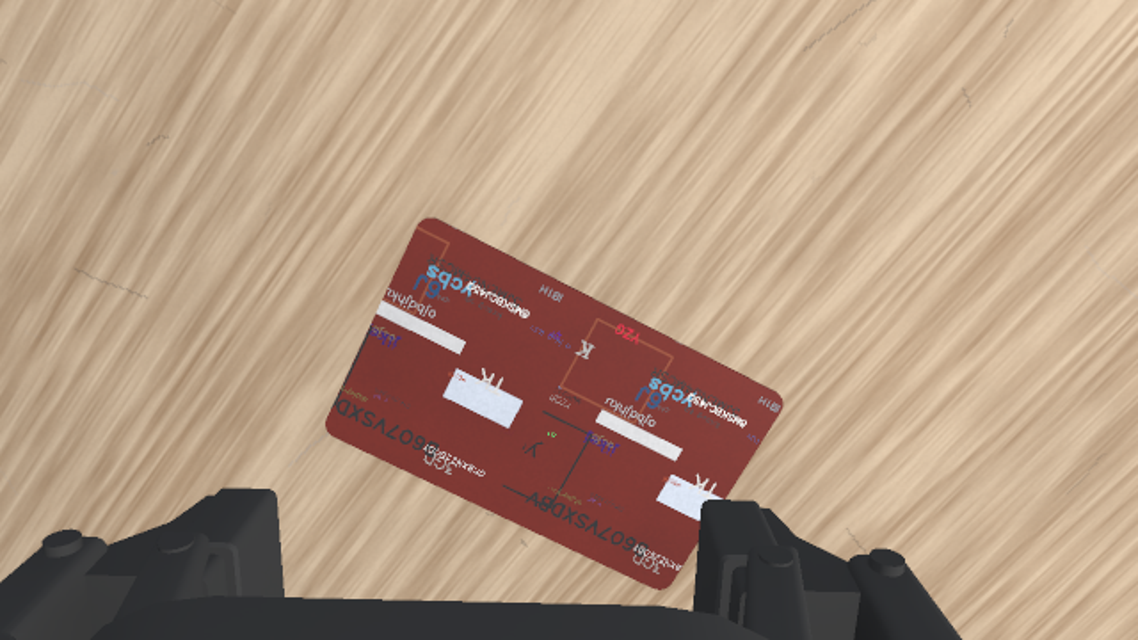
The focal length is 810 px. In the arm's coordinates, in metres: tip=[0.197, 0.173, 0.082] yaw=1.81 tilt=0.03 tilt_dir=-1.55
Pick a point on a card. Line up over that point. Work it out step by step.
Card: pixel (548, 406)
Where the gripper would land: (515, 434)
Gap right in the picture ≈ 0.007 m
Gap up in the picture ≈ 0.008 m
Picture right, in the arm's axes = (cos(yaw), sin(yaw)) = (cos(1.81), sin(1.81)) = (-0.237, 0.972)
Picture up, in the arm's axes = (-sin(yaw), cos(yaw)) = (-0.972, -0.237)
Move = gap right × picture right + gap up × picture up = 0.007 × (-0.237, 0.972) + 0.008 × (-0.972, -0.237) = (-0.009, 0.005) m
New position = tip + move = (0.197, 0.173) + (-0.009, 0.005) = (0.188, 0.178) m
Length of the move = √((-0.009)² + 0.005²) = 0.010 m
Lined up already (within 0.02 m)? 0.010 < 0.02, so yes
